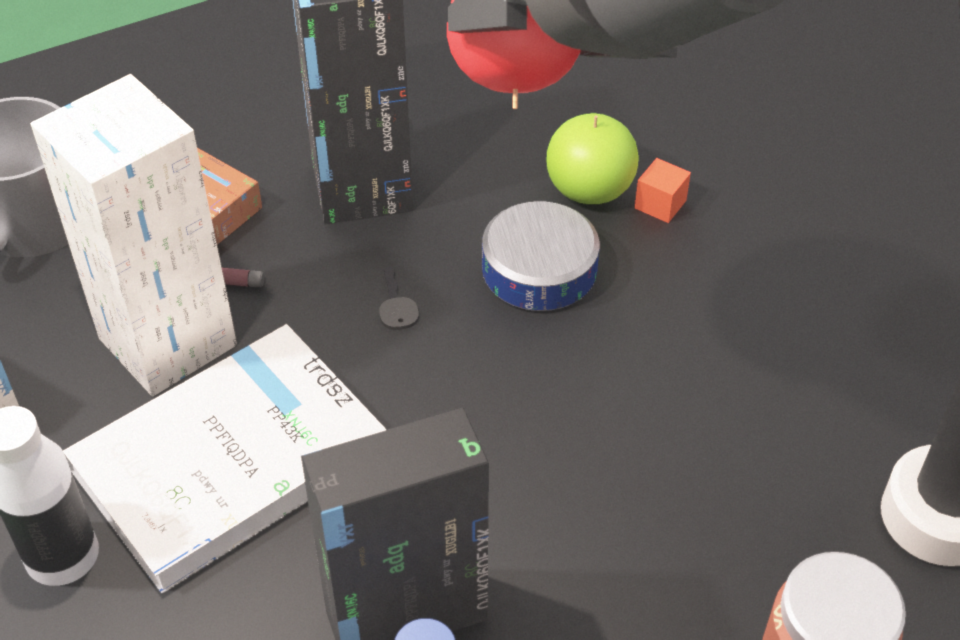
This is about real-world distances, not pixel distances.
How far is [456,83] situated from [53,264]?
0.365 m

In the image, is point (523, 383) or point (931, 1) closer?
point (523, 383)

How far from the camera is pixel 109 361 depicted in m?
0.976

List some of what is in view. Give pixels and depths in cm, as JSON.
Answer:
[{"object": "cube", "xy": [662, 190], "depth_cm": 104.7}, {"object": "can", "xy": [540, 256], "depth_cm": 99.5}]

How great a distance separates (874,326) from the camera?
0.998 meters

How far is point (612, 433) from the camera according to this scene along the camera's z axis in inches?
36.83

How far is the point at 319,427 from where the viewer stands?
35.87 inches

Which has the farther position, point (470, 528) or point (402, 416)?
point (402, 416)

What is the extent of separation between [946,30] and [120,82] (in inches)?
29.00

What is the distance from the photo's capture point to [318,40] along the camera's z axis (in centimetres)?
93.6

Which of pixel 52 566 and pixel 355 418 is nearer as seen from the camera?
pixel 52 566

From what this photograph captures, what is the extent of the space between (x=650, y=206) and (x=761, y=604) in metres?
0.341

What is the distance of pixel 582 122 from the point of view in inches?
41.22

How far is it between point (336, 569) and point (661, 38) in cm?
32.6

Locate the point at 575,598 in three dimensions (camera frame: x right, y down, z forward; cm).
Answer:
(5.9, 17.1, 85.3)

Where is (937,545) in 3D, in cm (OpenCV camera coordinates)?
(28.0, 13.8, 85.1)

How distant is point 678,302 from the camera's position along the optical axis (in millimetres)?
1013

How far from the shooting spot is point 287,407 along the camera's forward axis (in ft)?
3.025
